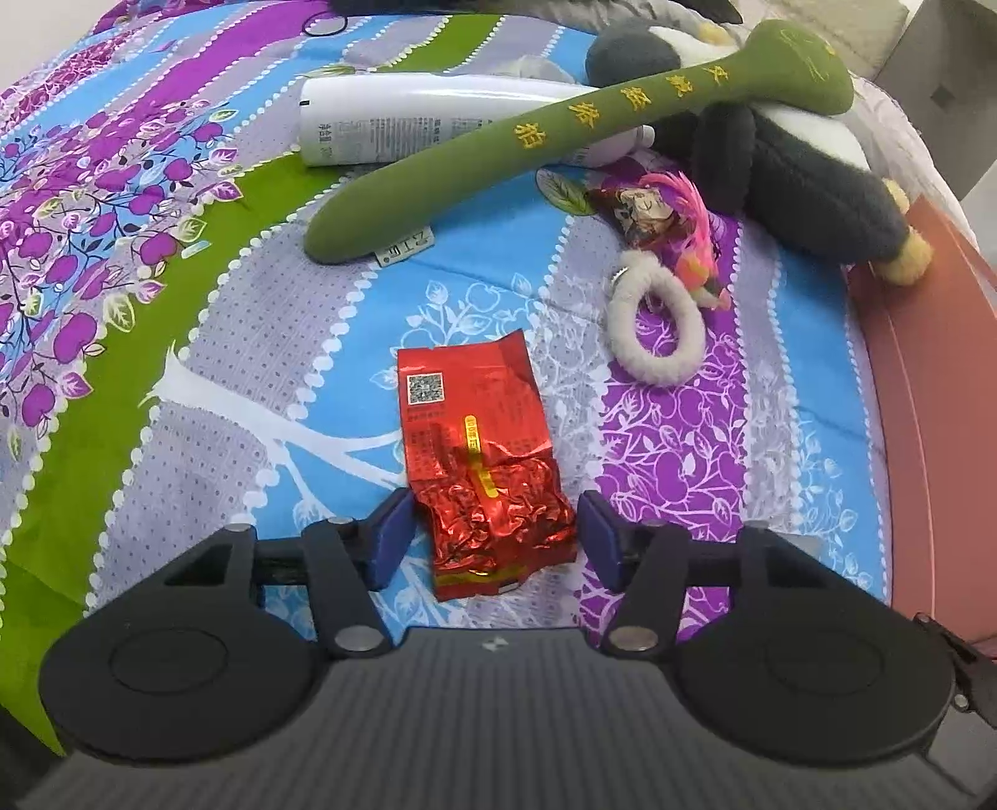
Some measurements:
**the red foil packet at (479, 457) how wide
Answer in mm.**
51 mm

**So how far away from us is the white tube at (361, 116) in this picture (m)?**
0.224 m

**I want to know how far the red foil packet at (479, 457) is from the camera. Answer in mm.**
160 mm

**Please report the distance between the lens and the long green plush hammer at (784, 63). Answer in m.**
0.232 m

